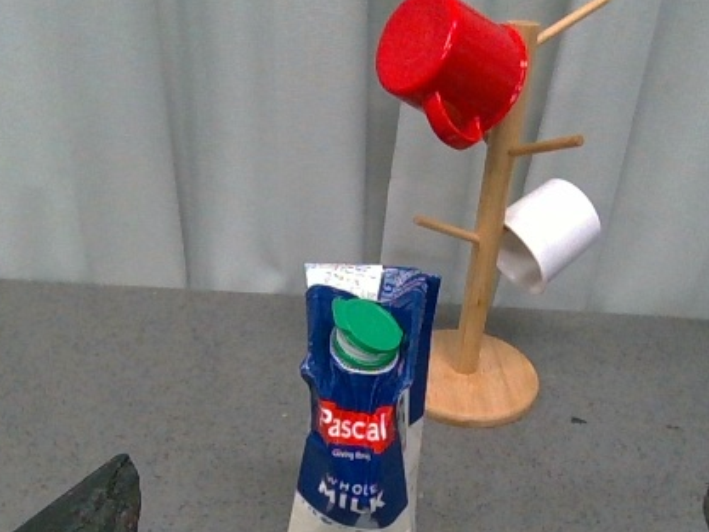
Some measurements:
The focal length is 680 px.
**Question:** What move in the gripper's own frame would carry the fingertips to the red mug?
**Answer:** Right by 4.8 cm, then up by 1.8 cm, then forward by 34.2 cm

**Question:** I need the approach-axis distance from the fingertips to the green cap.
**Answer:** 18.3 cm

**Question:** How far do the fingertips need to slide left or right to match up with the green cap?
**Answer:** Left by 0.4 cm

